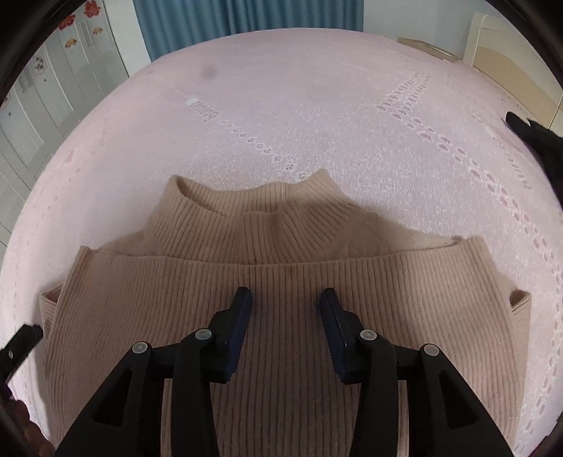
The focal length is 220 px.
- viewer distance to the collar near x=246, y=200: 15.1 centimetres
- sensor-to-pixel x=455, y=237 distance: 13.0 centimetres
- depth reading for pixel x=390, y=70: 32.6 centimetres
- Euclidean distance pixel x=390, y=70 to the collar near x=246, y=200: 46.0 centimetres
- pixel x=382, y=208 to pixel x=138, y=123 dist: 37.8 centimetres
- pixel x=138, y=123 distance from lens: 26.2 centimetres
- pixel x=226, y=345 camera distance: 7.0 centimetres
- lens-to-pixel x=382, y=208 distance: 14.3 centimetres
